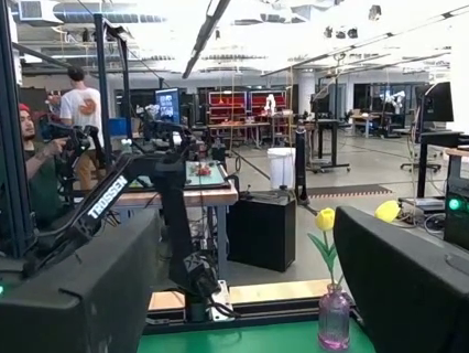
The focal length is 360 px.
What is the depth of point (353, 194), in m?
4.465
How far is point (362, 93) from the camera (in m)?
5.203
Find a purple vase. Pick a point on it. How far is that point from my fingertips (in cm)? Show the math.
Where the fingertips would meet: pixel (248, 227), depth ≈ 10.9 cm
Purple vase: pixel (334, 303), depth ≈ 73.3 cm
Ahead = object depth - fingertip depth = 73.3 - 10.9 = 62.4 cm
Right of the fingertips ≈ 23.7 cm
Down from the fingertips ≈ 26.3 cm
Distance = sqrt(ahead^2 + right^2 + down^2) = sqrt(62.4^2 + 23.7^2 + 26.3^2) = 71.7 cm
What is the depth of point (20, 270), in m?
0.544
